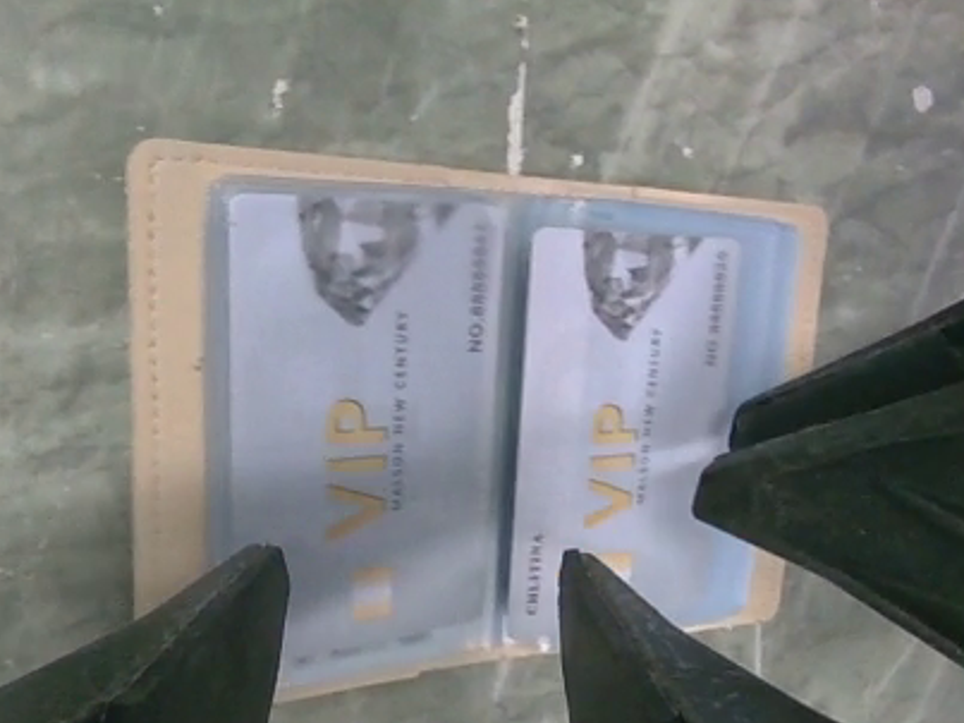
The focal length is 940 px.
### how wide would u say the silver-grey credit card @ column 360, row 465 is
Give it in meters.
0.059 meters wide.

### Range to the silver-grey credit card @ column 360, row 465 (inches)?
The silver-grey credit card @ column 360, row 465 sits about 7.4 inches away.

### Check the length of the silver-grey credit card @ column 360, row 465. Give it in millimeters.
It measures roughly 95 millimeters.

